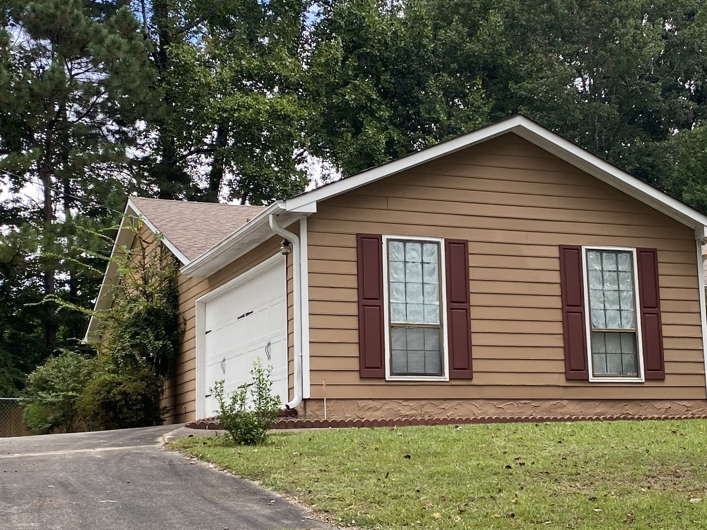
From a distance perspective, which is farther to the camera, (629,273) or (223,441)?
(629,273)

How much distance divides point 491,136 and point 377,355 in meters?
3.55

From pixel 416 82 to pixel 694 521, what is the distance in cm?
2968

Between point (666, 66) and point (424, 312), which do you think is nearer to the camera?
point (424, 312)

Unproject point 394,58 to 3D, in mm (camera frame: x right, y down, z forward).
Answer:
(1349, -6732, 36342)

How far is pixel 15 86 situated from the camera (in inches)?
1172

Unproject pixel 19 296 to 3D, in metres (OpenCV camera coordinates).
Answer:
(-9.34, 0.88, 31.53)

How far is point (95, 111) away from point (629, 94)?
663 inches

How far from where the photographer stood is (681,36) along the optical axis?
36079mm

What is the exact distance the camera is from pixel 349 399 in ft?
48.0

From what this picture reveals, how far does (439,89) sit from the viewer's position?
35131 mm

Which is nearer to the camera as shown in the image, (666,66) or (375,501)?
(375,501)

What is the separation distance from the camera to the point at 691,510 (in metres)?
7.97

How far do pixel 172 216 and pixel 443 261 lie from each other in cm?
748

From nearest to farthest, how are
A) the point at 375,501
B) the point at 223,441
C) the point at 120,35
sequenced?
the point at 375,501
the point at 223,441
the point at 120,35

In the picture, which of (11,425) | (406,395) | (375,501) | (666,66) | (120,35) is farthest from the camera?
(666,66)

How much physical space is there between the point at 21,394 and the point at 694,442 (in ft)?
58.9

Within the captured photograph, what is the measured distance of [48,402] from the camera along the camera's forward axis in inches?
814

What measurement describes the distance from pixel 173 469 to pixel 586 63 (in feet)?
93.6

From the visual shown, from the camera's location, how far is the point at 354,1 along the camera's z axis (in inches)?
1436

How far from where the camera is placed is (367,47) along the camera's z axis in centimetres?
3615

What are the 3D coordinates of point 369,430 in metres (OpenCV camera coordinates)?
(0.19, 2.00, 13.45)

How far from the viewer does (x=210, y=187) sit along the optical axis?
34.5 meters
